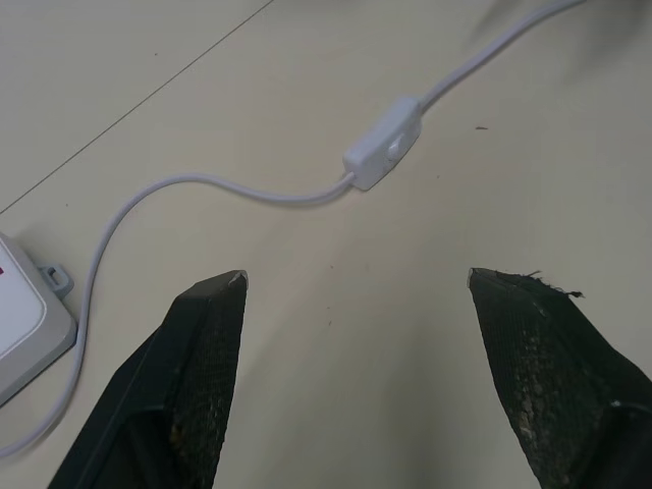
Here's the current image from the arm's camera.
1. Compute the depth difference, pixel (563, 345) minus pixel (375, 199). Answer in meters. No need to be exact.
-0.16 m
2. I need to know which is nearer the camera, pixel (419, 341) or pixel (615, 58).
Pixel (419, 341)
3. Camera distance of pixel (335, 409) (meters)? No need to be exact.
0.15 m
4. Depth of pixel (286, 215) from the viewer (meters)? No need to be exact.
0.23 m
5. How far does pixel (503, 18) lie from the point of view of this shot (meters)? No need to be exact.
0.28 m
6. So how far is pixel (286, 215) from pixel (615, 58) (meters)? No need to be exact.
0.23 m
